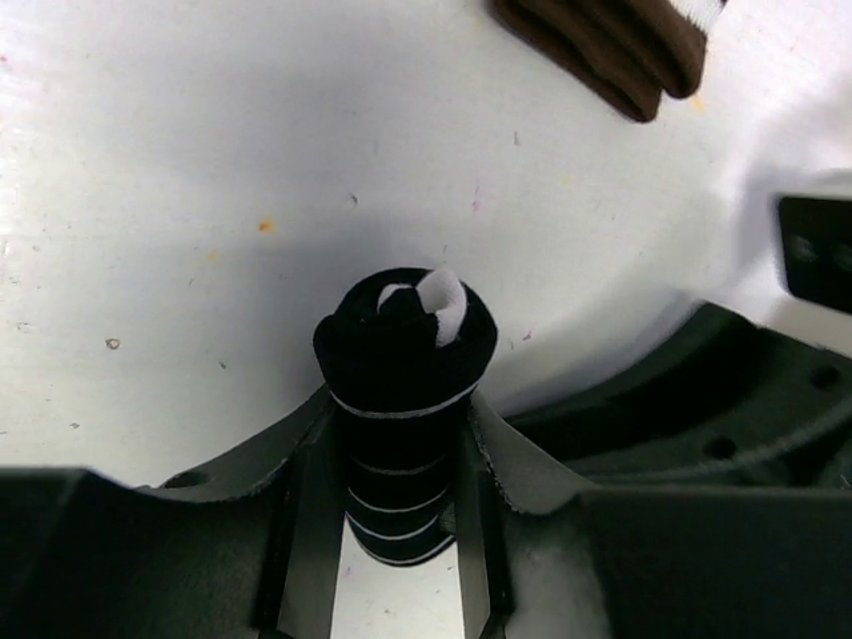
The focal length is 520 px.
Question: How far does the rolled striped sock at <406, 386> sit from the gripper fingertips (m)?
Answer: Approx. 0.043 m

